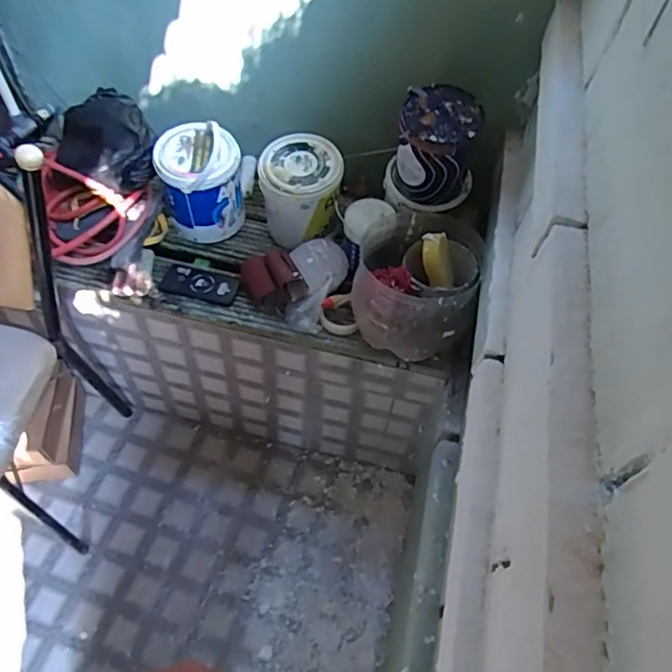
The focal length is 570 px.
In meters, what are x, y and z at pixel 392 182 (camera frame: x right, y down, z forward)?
(0.118, -0.322, 1.206)

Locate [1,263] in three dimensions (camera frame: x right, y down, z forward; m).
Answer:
(-0.644, -0.139, 1.104)

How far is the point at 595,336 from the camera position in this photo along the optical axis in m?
0.560

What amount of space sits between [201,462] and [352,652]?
2.023 feet

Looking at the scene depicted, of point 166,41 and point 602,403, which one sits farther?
point 166,41

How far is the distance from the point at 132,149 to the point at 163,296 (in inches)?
12.48

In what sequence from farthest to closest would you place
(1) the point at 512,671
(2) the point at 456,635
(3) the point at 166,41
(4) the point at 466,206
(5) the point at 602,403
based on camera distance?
(4) the point at 466,206, (3) the point at 166,41, (2) the point at 456,635, (1) the point at 512,671, (5) the point at 602,403

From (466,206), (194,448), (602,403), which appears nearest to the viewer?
(602,403)

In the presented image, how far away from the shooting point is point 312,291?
1206 millimetres

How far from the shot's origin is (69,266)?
4.061 ft

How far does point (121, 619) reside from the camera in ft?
4.451

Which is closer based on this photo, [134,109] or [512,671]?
[512,671]

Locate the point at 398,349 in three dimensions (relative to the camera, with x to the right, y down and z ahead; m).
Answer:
(0.123, 0.026, 1.128)

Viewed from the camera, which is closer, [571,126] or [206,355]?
[571,126]

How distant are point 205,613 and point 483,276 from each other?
1.030 metres

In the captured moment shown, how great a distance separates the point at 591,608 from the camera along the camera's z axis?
423mm

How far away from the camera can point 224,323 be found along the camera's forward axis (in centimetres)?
123.3

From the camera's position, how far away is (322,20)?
3.735ft

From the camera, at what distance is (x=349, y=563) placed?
1.473 meters

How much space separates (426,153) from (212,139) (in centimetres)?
46.2

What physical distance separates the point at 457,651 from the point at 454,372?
591mm

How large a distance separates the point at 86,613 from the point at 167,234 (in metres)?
0.916

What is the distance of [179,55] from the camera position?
48.67 inches
